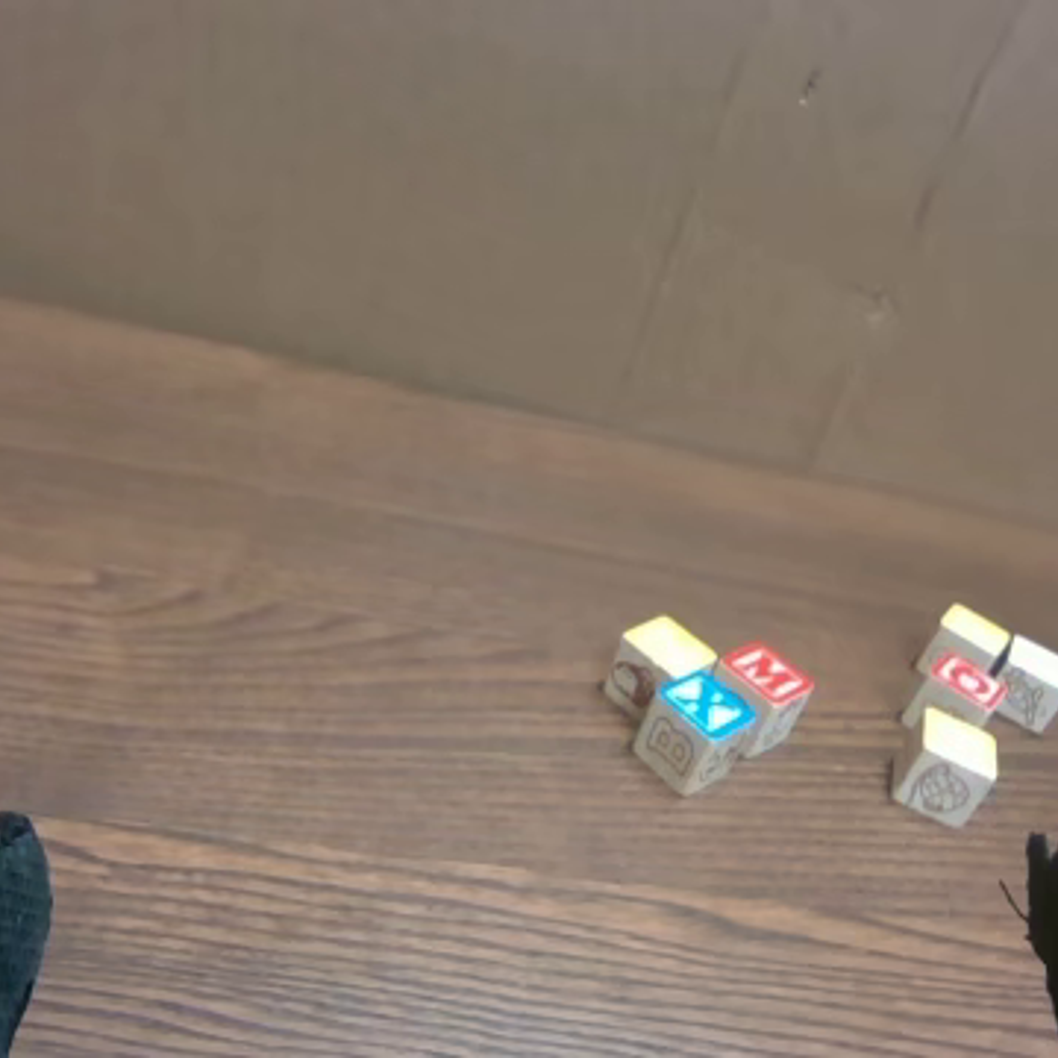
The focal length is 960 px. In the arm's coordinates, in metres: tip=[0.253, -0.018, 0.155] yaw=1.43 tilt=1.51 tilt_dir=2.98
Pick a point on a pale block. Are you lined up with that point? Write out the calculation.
Pale block: at (947, 759)
Where the gripper would land if it went straight down: below the image
Offset right in the image ≈ 0.210 m
Offset up in the image ≈ 0.215 m
Image right, in the arm's axes = (cos(yaw), sin(yaw)) = (cos(1.43), sin(1.43)) = (0.140, 0.990)
Image up, in the arm's axes = (-sin(yaw), cos(yaw)) = (-0.990, 0.140)
Move = offset right * image right + offset up * image up = 0.210 * (0.140, 0.990) + 0.215 * (-0.990, 0.140) = (-0.183, 0.238) m
Target = tip + move = (0.253, -0.018) + (-0.183, 0.238) = (0.070, 0.220) m
Length of the move = sqrt((-0.183)^2 + 0.238^2) = 0.300 m
Lined up (within 0.02 m)? 0.300 >= 0.02, so no
